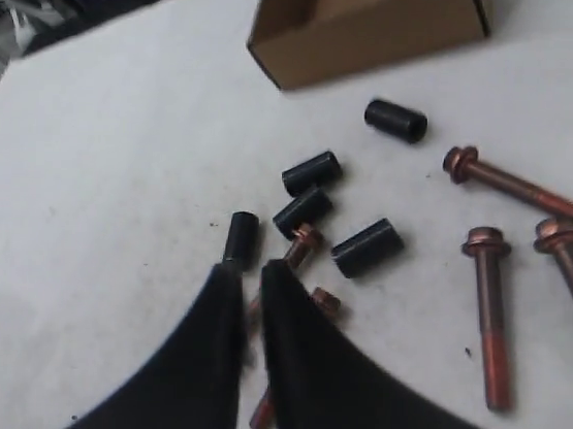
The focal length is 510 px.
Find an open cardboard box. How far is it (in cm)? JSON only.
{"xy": [377, 25], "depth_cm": 30.6}
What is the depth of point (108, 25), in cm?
64.1
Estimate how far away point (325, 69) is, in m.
0.346
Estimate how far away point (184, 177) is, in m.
0.382
